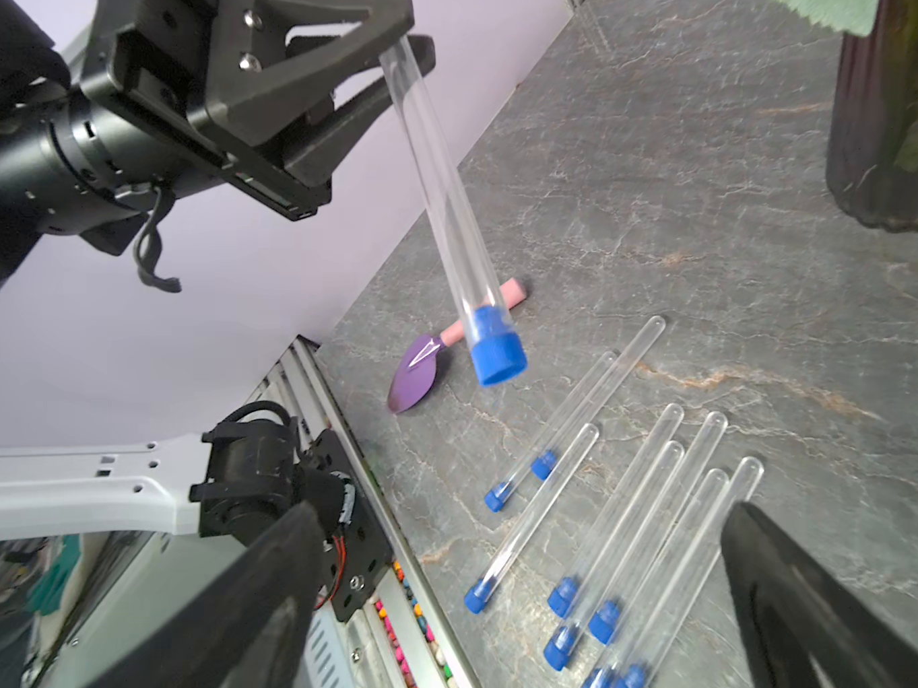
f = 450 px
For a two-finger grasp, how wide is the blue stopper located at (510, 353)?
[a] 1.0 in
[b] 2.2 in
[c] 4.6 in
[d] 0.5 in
[d]
